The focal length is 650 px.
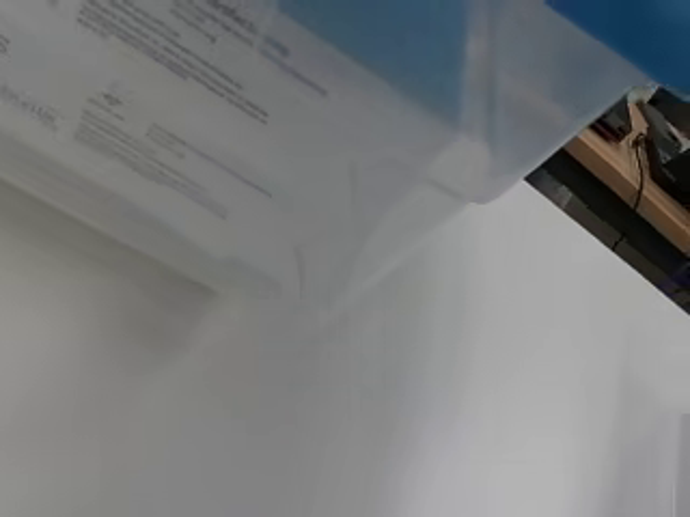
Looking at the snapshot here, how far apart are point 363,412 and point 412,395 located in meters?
0.04

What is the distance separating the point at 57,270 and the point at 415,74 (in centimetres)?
17.5

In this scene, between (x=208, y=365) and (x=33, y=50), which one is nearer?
(x=33, y=50)

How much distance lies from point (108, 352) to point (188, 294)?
4.9cm

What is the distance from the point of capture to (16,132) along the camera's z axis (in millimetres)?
227

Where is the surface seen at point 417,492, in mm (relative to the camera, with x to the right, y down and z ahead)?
(32, 108, 303)

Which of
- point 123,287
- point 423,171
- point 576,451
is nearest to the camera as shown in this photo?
point 423,171

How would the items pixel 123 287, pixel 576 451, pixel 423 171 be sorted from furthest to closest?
pixel 576 451 → pixel 123 287 → pixel 423 171

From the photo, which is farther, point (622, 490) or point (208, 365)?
point (622, 490)

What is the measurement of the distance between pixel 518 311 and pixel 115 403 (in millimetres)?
287

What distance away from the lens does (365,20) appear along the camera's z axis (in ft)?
0.54

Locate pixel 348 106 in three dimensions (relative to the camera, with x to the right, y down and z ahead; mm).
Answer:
(0, -43, 185)

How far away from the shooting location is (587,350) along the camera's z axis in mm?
468

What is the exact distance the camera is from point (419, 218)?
0.691 ft

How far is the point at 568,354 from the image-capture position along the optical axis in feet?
1.48

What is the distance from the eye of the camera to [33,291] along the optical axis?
25.7cm

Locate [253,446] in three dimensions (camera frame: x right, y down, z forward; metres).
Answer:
(-0.039, 0.077, 0.269)

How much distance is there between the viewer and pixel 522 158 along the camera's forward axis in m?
0.18

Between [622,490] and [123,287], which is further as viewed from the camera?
[622,490]

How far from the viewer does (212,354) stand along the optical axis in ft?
0.94

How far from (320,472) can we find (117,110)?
16.7 cm

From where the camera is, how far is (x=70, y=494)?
0.720 ft

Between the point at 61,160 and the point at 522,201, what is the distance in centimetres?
41.5
